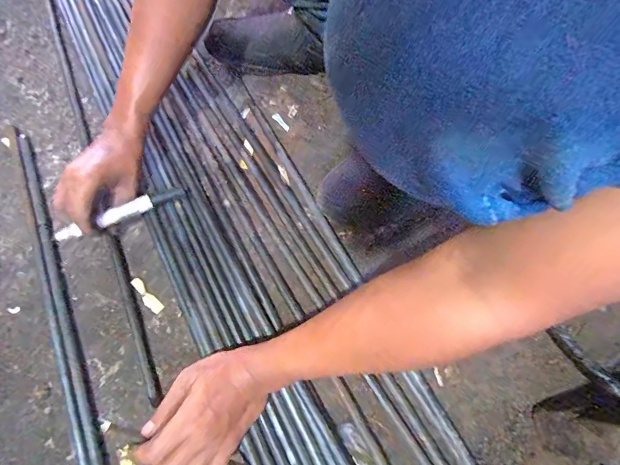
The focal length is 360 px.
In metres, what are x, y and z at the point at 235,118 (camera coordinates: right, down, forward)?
(-0.115, -0.174, 0.539)

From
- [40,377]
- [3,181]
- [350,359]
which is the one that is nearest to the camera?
[350,359]

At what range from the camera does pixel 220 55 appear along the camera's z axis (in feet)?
1.742

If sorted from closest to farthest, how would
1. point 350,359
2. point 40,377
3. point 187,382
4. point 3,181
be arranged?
point 350,359
point 187,382
point 40,377
point 3,181

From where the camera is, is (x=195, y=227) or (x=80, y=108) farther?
(x=80, y=108)

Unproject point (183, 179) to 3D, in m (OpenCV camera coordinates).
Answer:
(-0.173, -0.072, 0.473)

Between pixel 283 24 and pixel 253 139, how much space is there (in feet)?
0.570

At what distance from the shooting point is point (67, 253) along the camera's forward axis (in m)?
0.435

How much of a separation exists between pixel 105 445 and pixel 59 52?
0.568 metres

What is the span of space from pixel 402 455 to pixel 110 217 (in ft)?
1.422

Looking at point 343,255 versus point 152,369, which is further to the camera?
point 343,255

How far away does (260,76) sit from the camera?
1.843 ft

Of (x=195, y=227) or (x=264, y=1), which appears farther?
(x=264, y=1)

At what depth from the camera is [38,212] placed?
17.45 inches

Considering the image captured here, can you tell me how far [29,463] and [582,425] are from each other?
580 millimetres

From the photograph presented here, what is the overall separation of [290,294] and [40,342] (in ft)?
0.998

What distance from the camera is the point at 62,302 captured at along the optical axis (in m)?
0.416

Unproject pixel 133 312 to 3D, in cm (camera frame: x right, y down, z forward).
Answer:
(-21.9, 9.9, 42.5)

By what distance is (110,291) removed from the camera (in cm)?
43.0

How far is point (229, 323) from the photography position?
42.2cm

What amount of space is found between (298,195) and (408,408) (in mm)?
294

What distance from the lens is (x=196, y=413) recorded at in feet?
1.047

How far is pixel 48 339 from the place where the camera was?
1.318 feet
